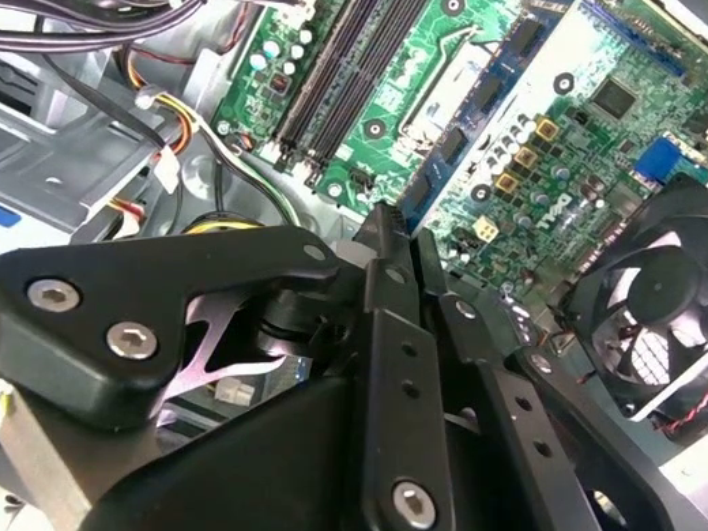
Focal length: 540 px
Range to the spot at pixel <658, 485>? Reply in plain English. Somewhere near 3.6in.
How far does the camera sit from the spot at pixel <323, 53>? Reply in plain English. The depth is 10.9in.
Which is at less depth: the spot at pixel <331, 330> or the spot at pixel <289, 123>? Reply in plain English. Pretty sure it's the spot at pixel <331, 330>.
is the spot at pixel <243, 66> further away than 6.6in from cam
Return a boolean. True
